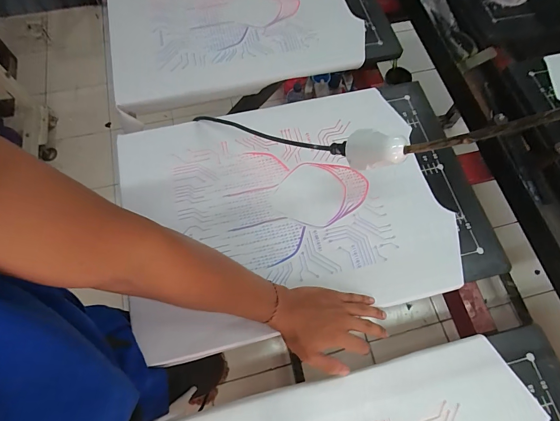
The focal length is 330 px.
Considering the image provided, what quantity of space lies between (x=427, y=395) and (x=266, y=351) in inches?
37.28

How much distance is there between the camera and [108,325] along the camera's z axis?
1.421 ft

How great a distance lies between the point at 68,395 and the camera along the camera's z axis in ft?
0.895

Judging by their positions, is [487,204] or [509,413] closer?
[509,413]

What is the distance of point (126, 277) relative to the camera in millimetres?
274

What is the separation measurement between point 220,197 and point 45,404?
1.199 ft

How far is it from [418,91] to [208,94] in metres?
0.425

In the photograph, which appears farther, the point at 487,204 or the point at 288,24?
the point at 487,204

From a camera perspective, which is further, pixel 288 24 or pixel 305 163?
pixel 288 24

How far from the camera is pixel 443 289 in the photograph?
50.4 centimetres

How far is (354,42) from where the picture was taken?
26.59 inches

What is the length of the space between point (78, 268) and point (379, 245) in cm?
43.2

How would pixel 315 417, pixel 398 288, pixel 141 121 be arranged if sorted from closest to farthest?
pixel 315 417
pixel 398 288
pixel 141 121

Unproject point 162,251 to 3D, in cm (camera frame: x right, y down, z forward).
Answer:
(-10.2, 3.5, 28.2)

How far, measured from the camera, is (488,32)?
751 millimetres

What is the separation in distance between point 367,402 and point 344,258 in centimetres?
20.3

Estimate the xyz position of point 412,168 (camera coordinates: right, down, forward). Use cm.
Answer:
(23.6, -7.5, 58.2)

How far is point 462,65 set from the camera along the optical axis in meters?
0.678

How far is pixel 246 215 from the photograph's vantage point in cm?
55.4

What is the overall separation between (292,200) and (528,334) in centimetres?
41.4

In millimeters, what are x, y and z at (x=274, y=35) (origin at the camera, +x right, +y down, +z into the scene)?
(-12, -386, 717)

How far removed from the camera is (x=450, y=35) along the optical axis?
687 mm

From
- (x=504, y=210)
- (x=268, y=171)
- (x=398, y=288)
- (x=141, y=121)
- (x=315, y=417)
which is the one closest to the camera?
(x=315, y=417)
